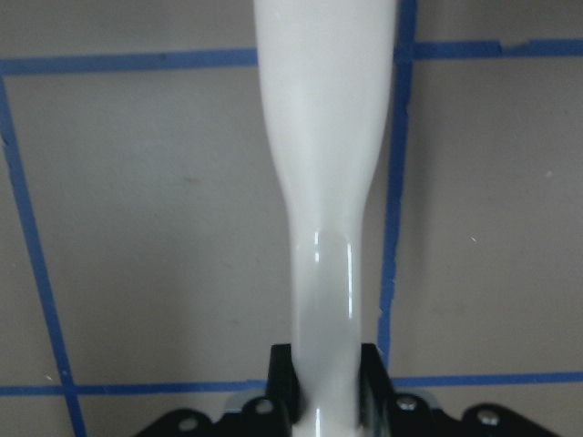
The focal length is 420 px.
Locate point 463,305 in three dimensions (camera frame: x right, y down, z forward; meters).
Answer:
(0.117, 0.063, 0.297)

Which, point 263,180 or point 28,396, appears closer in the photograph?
point 263,180

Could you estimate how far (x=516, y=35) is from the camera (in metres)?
0.238

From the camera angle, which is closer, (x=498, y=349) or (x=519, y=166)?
(x=519, y=166)

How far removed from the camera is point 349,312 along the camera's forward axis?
0.131 m

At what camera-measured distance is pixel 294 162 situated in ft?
0.412

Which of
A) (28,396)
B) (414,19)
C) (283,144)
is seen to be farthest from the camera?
(28,396)

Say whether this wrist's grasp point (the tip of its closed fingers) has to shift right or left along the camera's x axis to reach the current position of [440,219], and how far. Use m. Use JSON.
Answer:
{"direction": "right", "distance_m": 0.083}

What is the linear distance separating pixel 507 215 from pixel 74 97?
0.279 m

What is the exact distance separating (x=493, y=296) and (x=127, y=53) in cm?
28.4

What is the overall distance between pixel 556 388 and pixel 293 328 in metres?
0.290

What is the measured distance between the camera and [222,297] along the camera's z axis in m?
0.294

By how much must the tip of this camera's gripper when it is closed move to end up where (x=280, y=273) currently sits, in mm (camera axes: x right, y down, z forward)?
(-22, -20, 128)

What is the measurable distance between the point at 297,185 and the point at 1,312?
0.282 meters

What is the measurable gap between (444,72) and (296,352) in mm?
189

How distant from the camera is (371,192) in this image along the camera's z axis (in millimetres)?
268

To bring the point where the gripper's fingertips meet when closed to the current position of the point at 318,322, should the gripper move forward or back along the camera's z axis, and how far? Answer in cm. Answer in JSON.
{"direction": "back", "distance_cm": 3.0}

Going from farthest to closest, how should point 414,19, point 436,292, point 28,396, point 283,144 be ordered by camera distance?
1. point 28,396
2. point 436,292
3. point 414,19
4. point 283,144

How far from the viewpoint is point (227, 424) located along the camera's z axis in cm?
11.1

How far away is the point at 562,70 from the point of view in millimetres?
244

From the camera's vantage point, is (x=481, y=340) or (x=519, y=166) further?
(x=481, y=340)

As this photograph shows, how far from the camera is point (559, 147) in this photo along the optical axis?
0.852 feet

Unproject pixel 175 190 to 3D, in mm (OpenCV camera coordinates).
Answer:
(-77, -16, 268)

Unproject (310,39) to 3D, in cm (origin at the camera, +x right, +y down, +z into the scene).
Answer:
(0.4, -4.9, 11.7)

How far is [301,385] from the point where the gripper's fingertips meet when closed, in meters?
0.028

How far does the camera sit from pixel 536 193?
0.270m

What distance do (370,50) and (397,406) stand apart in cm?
9.8
